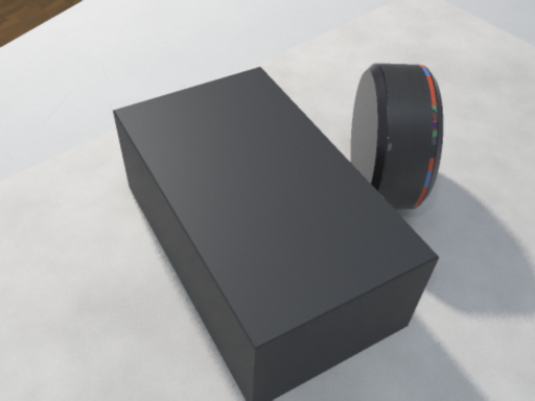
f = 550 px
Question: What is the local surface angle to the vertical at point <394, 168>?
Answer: 19 degrees

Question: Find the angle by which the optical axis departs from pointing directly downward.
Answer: 42 degrees

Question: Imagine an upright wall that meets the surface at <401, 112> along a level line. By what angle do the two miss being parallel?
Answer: 60 degrees

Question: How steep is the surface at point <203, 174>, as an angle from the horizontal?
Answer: 0 degrees

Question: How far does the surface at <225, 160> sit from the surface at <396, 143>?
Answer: 89 mm

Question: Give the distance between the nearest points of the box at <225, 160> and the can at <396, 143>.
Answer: 15 mm

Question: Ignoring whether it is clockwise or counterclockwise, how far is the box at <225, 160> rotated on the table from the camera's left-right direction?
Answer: 60 degrees

